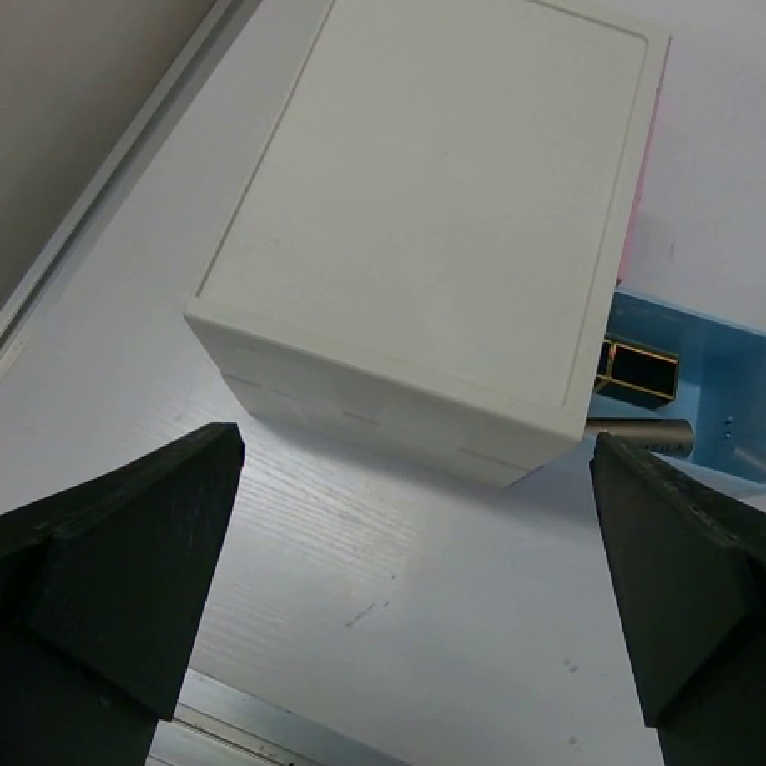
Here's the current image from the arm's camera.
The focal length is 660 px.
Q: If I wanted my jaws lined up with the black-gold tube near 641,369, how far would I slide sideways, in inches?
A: right by 4.3
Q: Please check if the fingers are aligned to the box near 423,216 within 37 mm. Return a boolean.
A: False
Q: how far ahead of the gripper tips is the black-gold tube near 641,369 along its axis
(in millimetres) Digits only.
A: 133
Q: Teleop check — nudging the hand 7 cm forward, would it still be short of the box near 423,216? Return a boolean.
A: True
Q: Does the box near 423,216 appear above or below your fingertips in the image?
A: Above
